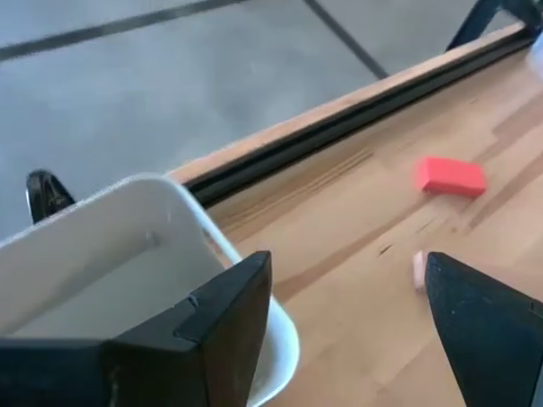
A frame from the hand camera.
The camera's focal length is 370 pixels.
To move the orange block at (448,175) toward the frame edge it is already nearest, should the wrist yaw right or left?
Left
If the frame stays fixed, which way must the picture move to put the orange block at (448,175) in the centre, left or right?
Left
